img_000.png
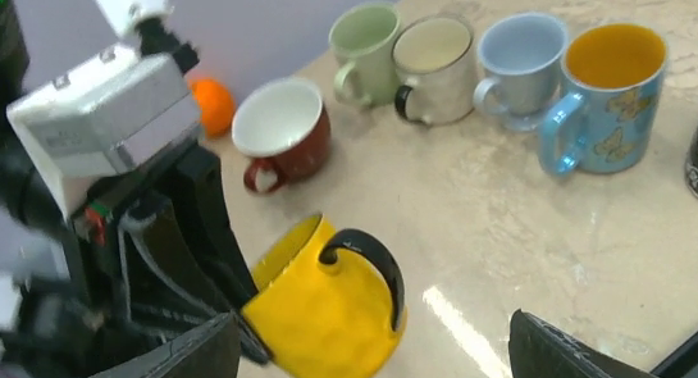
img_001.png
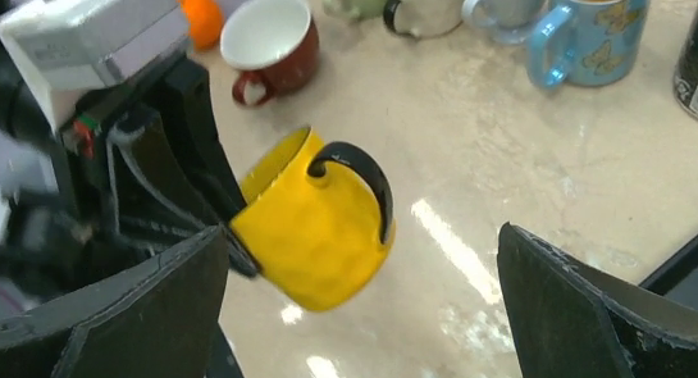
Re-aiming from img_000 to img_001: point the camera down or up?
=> down
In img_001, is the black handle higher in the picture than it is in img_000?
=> yes
